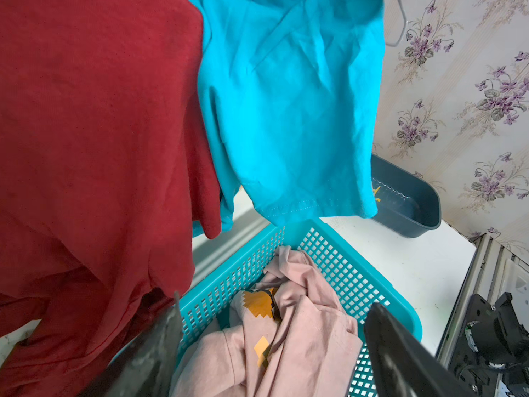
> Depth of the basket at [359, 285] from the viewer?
approximately 40.3 centimeters
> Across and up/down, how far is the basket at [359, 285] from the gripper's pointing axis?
right 14.5 centimeters, down 24.1 centimeters
